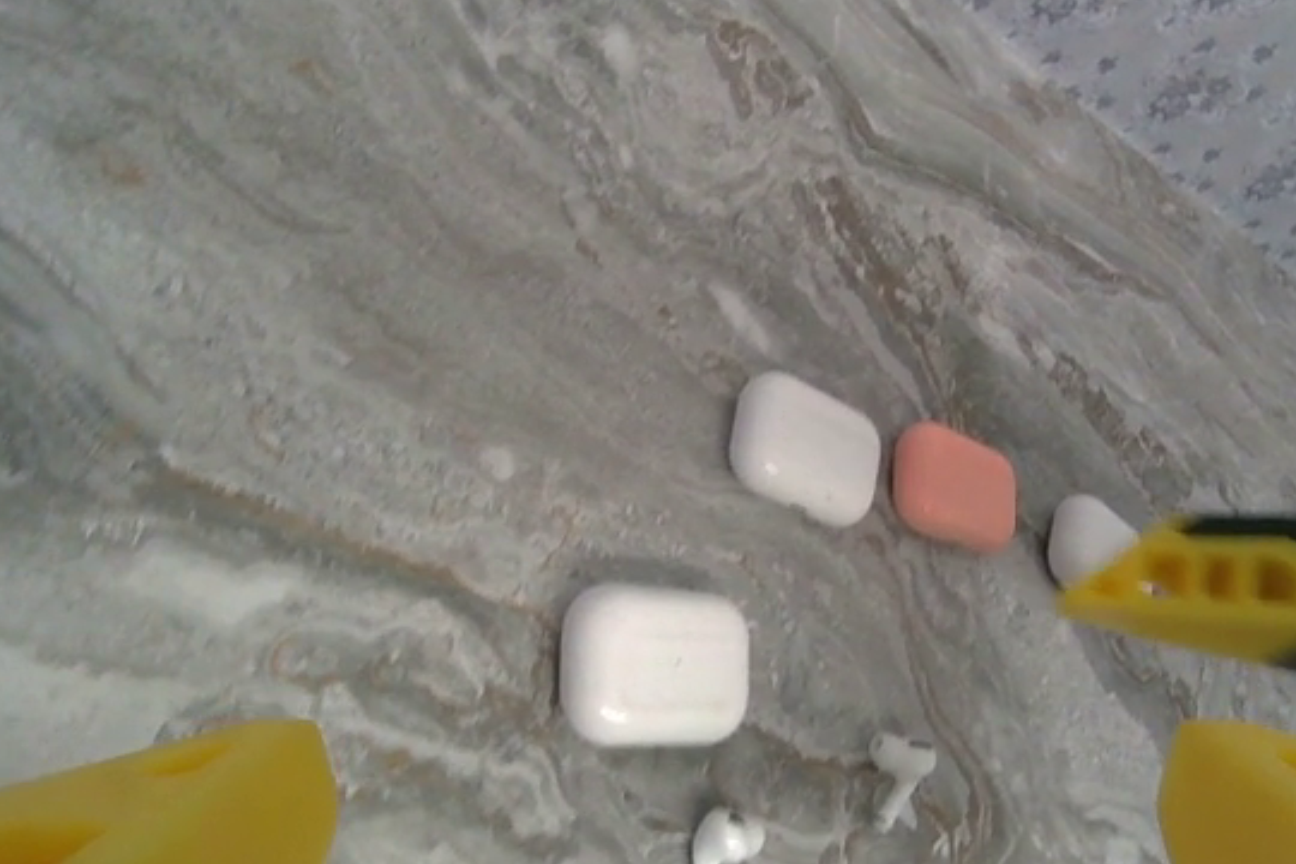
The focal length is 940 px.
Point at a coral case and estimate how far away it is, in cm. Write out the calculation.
Position in the image: (956, 488)
Opposite edges: (940, 539), (969, 437)
Apparent span = √((969 - 940)² + (539 - 437)²) = 106 px
Actual span ≈ 4.3 cm
Depth = focal length × actual span / apparent span = 940 × 4.3 / 106 = 38.1 cm
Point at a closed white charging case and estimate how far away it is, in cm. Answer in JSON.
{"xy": [651, 663], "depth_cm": 26.1}
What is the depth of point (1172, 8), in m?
0.52
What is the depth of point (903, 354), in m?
0.40
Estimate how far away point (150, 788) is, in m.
0.08
